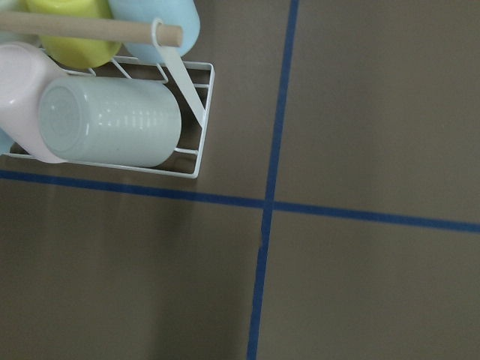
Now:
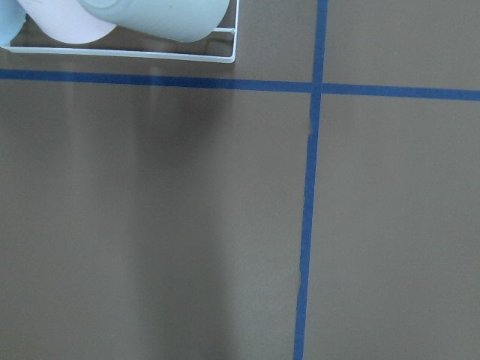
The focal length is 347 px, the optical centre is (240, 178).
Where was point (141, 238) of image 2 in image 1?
[93, 336]
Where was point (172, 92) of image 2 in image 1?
[140, 200]
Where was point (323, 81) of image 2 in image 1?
[274, 199]
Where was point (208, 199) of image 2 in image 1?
[160, 301]
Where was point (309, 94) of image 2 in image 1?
[261, 210]
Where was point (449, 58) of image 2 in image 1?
[388, 186]
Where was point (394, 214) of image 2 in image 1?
[339, 331]
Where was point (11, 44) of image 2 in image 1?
[10, 151]
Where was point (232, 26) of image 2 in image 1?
[196, 149]
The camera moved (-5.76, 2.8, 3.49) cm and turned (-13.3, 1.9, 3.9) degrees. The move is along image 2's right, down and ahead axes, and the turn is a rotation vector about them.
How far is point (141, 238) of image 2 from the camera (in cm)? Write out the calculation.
Match in image 1: (93, 336)
Lens distortion: small
With the camera's turn undone = (93, 336) rotated by (13.3, -1.9, -3.9) degrees = (99, 257)
Shift in x = 99 - 141 = -42 px
Pixels from centre = 99 - 240 = -141 px
Depth = (focal length * move right - pixels from centre * move ahead) / shift = (347 * (-5.76) - (-141) * 3.49) / (-42) = (-1998.72 - (-492.09)) / (-42) = -1506.63 / (-42) = 35.9 cm
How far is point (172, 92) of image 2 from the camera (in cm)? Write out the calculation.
Match in image 1: (140, 200)
Lens distortion: small
With the camera's turn undone = (140, 200) rotated by (13.3, -1.9, -3.9) degrees = (125, 126)
Shift in x = 125 - 172 = -47 px
Pixels from centre = 125 - 240 = -115 px
Depth = (focal length * move right - pixels from centre * move ahead) / shift = (347 * (-5.76) - (-115) * 3.49) / (-47) = (-1998.72 - (-401.35)) / (-47) = -1597.37 / (-47) = 34.0 cm
